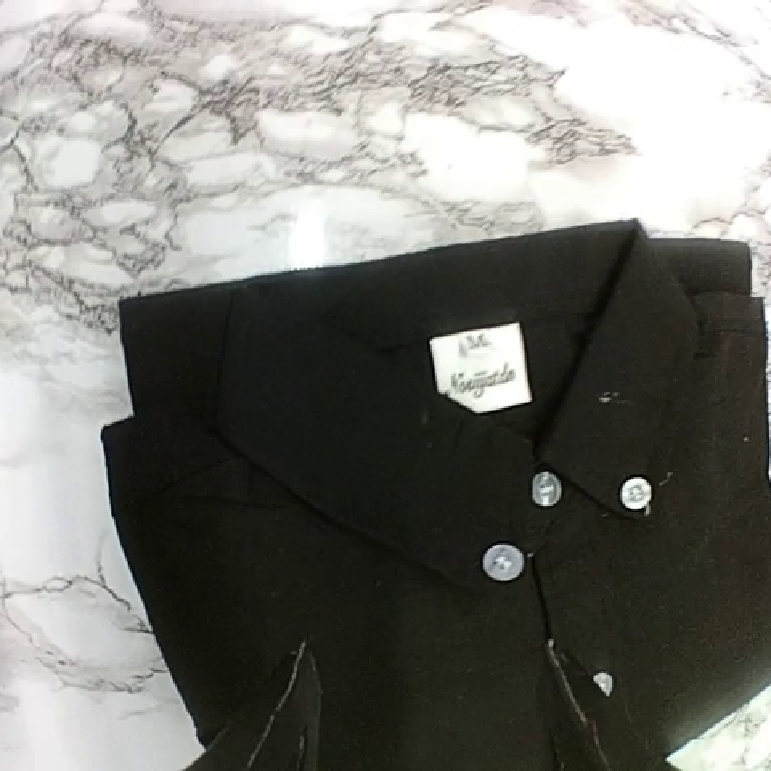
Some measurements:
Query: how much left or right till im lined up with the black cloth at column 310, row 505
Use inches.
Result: My estimate is 1.3 in to the left.
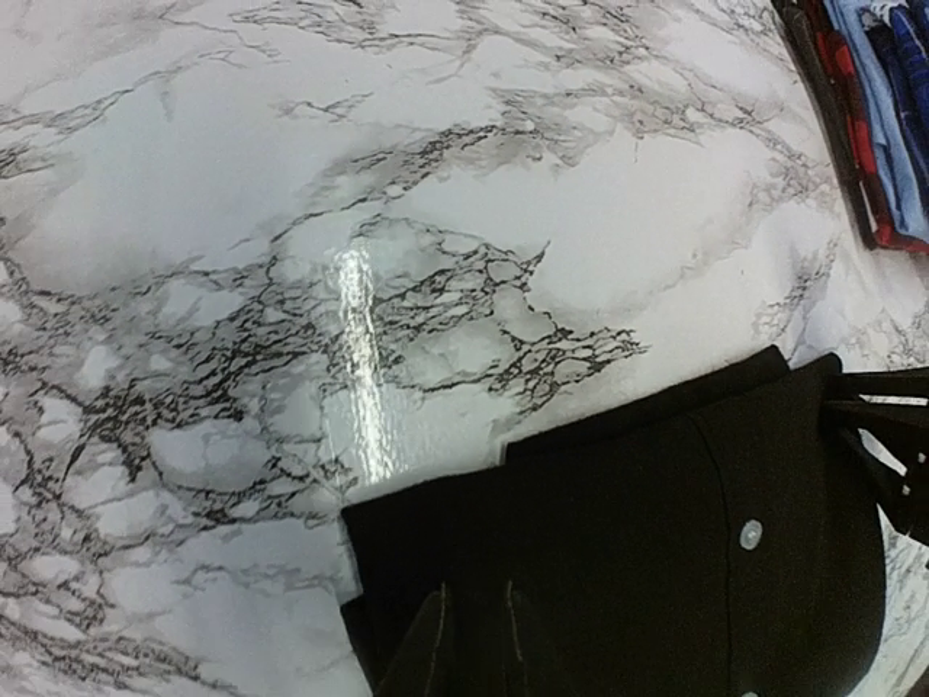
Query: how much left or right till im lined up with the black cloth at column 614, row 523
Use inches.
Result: My estimate is 1.9 in to the right.
